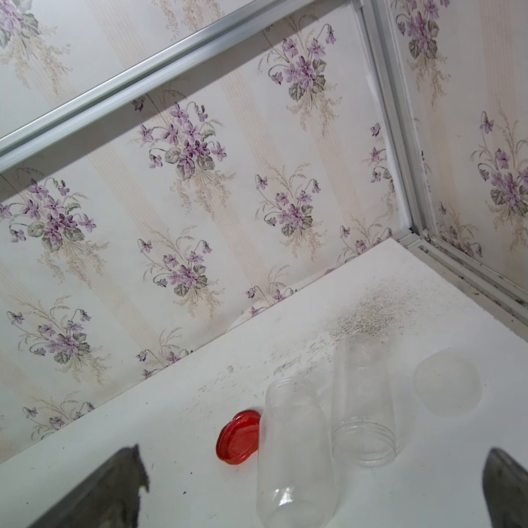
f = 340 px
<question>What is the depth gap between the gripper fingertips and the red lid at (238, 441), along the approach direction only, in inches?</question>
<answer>9.1 in</answer>
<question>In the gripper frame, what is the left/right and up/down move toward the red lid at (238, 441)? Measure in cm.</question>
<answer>9.4 cm left, 27.8 cm down</answer>
